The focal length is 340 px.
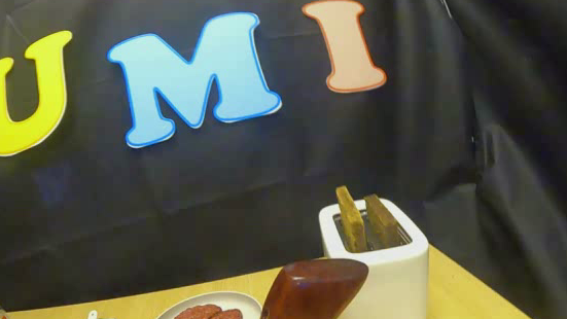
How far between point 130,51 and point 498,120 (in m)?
0.966

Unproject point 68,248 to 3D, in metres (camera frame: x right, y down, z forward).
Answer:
(-0.525, 0.213, 0.649)

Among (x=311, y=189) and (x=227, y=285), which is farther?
(x=311, y=189)

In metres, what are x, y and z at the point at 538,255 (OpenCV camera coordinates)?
(0.614, 0.214, 0.581)

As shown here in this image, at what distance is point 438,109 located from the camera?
871 mm

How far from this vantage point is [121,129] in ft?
2.245

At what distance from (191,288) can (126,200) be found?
273 millimetres

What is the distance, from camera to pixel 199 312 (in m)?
0.488

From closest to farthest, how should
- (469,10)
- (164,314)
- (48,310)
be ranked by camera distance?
(164,314) < (48,310) < (469,10)

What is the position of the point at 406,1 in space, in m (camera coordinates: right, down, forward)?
(0.363, -0.574, 0.852)

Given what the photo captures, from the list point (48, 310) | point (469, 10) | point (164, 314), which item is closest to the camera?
point (164, 314)

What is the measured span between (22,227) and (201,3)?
0.763 m

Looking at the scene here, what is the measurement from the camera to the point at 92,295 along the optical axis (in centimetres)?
66.1

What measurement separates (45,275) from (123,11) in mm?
774

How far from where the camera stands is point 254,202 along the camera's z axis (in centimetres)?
75.4

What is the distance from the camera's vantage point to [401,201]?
33.60 inches

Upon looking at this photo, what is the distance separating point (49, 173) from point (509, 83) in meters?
1.185

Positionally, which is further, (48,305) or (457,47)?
(457,47)

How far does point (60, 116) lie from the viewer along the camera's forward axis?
0.644 m

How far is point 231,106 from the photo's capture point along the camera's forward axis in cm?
73.9

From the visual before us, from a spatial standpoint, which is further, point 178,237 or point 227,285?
point 178,237

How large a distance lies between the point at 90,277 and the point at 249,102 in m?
0.614

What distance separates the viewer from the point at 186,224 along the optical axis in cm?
71.9
